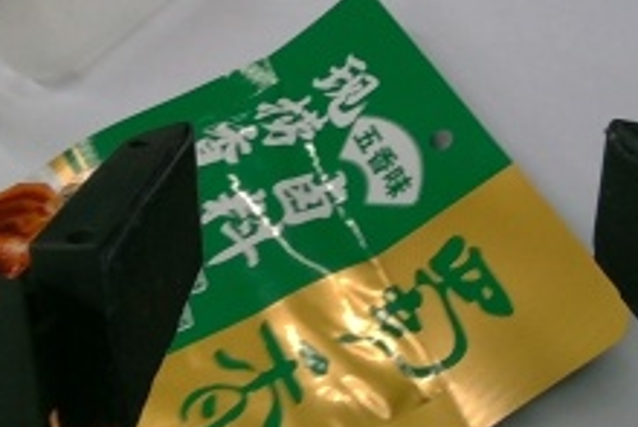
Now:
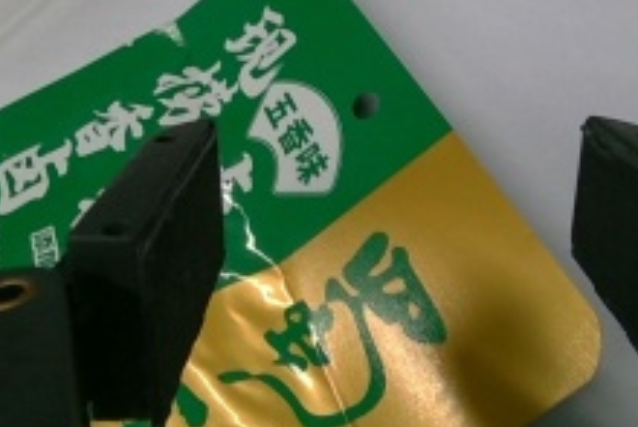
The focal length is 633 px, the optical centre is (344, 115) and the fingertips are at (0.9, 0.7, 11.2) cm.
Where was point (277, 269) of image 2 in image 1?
[375, 261]
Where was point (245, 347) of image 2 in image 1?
[354, 317]
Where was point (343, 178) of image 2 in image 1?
[425, 194]
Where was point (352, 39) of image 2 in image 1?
[426, 86]
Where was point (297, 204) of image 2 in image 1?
[387, 212]
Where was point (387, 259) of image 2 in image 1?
[464, 256]
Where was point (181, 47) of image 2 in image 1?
[274, 82]
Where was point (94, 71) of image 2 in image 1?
[197, 95]
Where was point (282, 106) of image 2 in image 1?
[369, 135]
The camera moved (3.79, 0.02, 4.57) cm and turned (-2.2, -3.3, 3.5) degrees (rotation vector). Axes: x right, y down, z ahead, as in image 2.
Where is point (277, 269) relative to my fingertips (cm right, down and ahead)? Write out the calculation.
Same point in image 1: (375, 261)
Lens distortion: small
Corrected for the turn = (375, 261) rotated by (2.2, 3.3, -3.5) degrees = (419, 233)
Disparity in x = 419 − 277 = 142 px
Pixels from centre = 419 − 344 = 75 px
Depth = (focal length × move right − pixels from centre × move ahead) / disparity = (633 × 3.79 − 75 × 4.57) / 142 = (2399.07 − 342.75) / 142 = 2056.32 / 142 = 14.5 cm
Right of the camera = (x − centre x) × depth / focal length = (277 − 344) × 14.5 / 633 = -1.5 cm
Down from the camera = (y − centre y) × depth / focal length = (269 − 115) × 14.5 / 633 = 3.5 cm
From the fingertips = (right, down, depth) − fingertips = (-1.5, 3.5, 14.5) − (0.9, 0.7, 11.2) = (-2.4, 2.8, 3.3) cm
Between the fingers? no
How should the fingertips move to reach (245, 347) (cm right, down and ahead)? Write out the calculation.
Same point in image 1: (354, 317)
Lens distortion: small
Corrected for the turn = (354, 317) rotated by (2.2, 3.3, -3.5) degrees = (402, 289)
Disparity in x = 402 − 245 = 157 px
Pixels from centre = 402 − 344 = 58 px
Depth = (focal length × move right − pixels from centre × move ahead) / disparity = (633 × 3.79 − 58 × 4.57) / 157 = (2399.07 − 265.06) / 157 = 2134.01 / 157 = 13.6 cm
Right of the camera = (x − centre x) × depth / focal length = (245 − 344) × 13.6 / 633 = -2.1 cm
Down from the camera = (y − centre y) × depth / focal length = (347 − 115) × 13.6 / 633 = 5.0 cm
From the fingertips = (right, down, depth) − fingertips = (-2.1, 5.0, 13.6) − (0.9, 0.7, 11.2) = (-3.0, 4.3, 2.4) cm
Between the fingers? no
